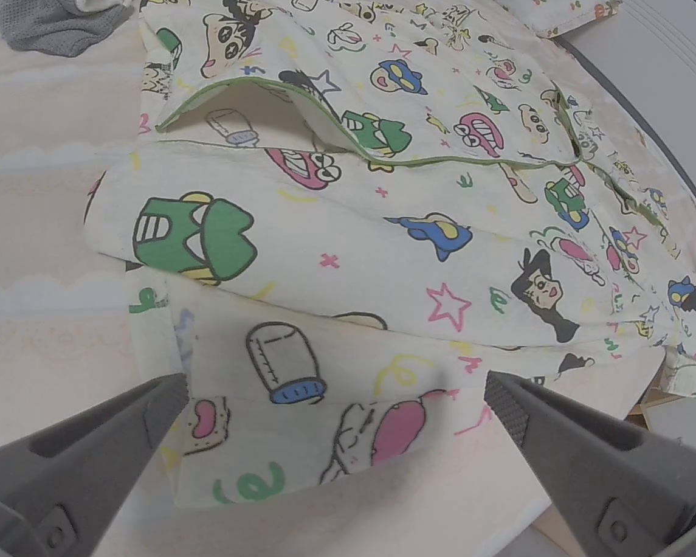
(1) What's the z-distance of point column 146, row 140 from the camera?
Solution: Close to 13.5 centimetres.
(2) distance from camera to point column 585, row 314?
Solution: The depth is 17.8 centimetres.
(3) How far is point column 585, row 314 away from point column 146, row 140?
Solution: 27.9 centimetres
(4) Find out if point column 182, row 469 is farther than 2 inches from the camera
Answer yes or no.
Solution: Yes.
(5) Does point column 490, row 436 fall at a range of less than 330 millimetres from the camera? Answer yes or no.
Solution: Yes.
